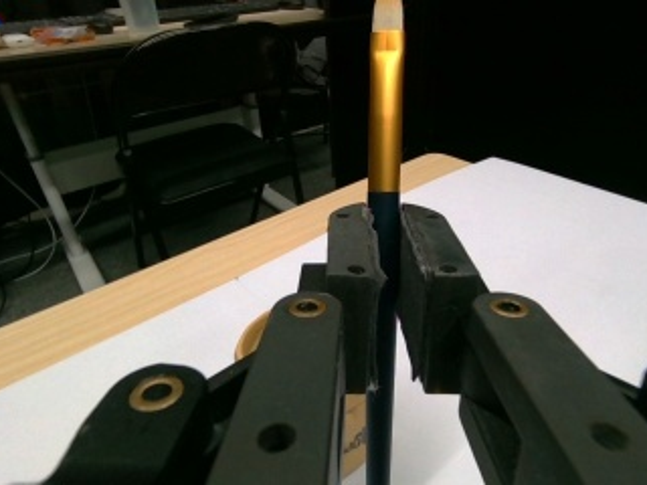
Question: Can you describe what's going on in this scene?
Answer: A black gripper is holding a paintbrush upright, with its gold ferrule and pale bristles at the top, over a table with a white surface and a wooden edge. A round tan object sits partly hidden behind the gripper. In the dim background there is a black chair by a desk.

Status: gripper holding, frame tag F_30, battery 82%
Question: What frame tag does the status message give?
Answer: F_30

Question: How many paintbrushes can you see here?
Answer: There is one paintbrush.

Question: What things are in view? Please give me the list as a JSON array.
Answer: ["paintbrush", "black gripper", "white-covered table with a wooden edge", "round tan object", "black chair", "desk", "cables"]

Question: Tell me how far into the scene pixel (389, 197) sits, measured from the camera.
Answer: Its depth is about 9.3 cm.

